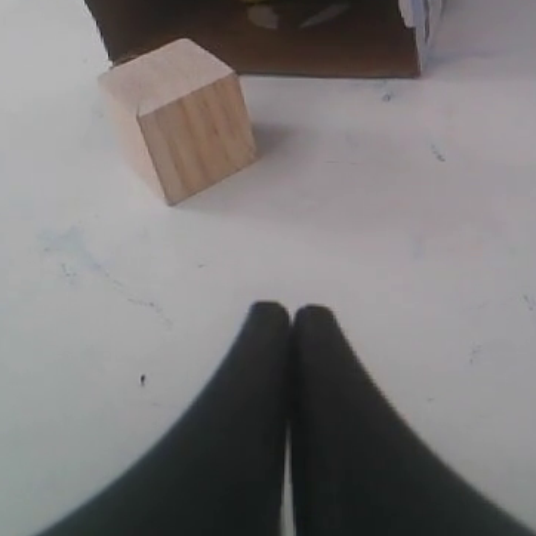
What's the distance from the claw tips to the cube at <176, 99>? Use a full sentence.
Right now, the cube at <176, 99> is 27.0 cm from the gripper tips.

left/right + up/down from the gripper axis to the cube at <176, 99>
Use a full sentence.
The sideways and vertical offset from the gripper's axis to the cube at <176, 99> is 5.5 cm to the left and 2.7 cm down.

